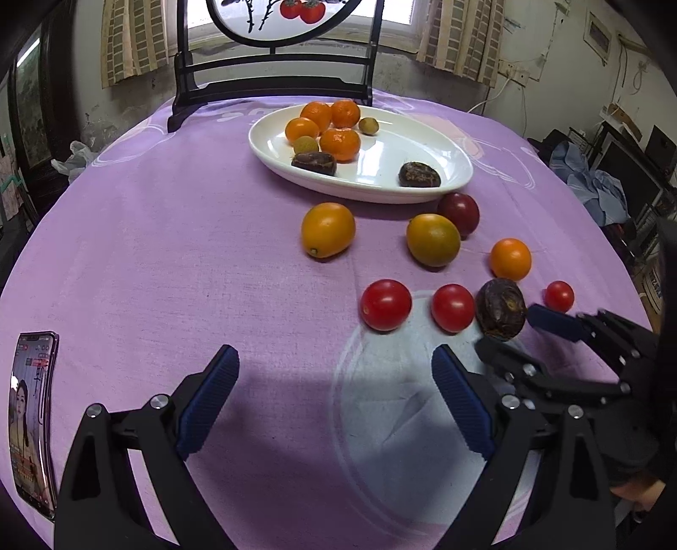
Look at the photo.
- Would you say the dark red tomato at (386, 298) is wider than 54 mm? (yes/no)
- No.
- Estimate how far from the lens the oval white glazed plate is. Report lengths in millimeters. Tell me briefly.
- I'd estimate 322 mm.
- Calculate the distance from the oval white glazed plate at (403, 140) to the dark brown fruit at (499, 300). Report lengths in millimeters. Tell me briefly.
- It's about 273 mm.
